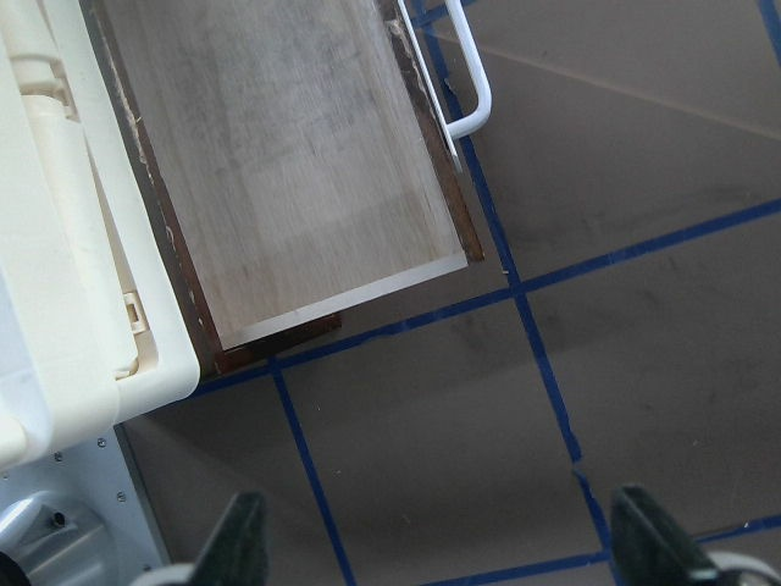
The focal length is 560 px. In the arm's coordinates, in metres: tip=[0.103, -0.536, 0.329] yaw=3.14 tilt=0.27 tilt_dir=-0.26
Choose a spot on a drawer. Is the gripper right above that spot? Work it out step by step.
Drawer: at (294, 160)
Where the gripper would land: (508, 351)
Error right in the image ≈ -0.131 m
Error up in the image ≈ 0.143 m
Image right, in the arm's axes = (cos(yaw), sin(yaw)) = (cos(3.14), sin(3.14)) = (-1.000, 0.002)
Image up, in the arm's axes = (-sin(yaw), cos(yaw)) = (-0.002, -1.000)
Move = error right · image right + error up · image up = -0.131 · (-1.000, 0.002) + 0.143 · (-0.002, -1.000) = (0.131, -0.143) m
New position = tip + move = (0.103, -0.536) + (0.131, -0.143) = (0.234, -0.679) m
Distance to move = √(0.131² + (-0.143)²) = 0.194 m
Lined up (within 0.02 m)? 0.194 ≥ 0.02, so no
